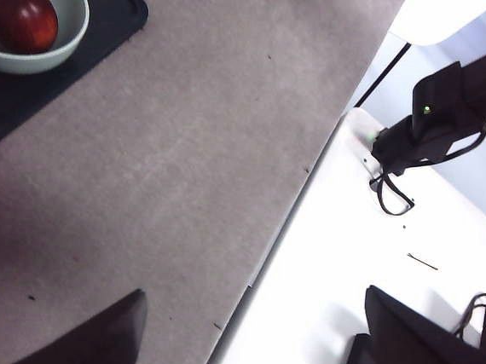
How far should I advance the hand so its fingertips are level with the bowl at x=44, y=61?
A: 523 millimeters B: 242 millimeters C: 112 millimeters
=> B
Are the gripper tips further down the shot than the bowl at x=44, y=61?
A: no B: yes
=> B
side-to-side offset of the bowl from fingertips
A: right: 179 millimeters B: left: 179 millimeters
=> B
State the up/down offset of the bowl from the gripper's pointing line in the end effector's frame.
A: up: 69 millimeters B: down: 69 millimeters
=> A
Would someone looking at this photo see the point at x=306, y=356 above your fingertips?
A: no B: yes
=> A
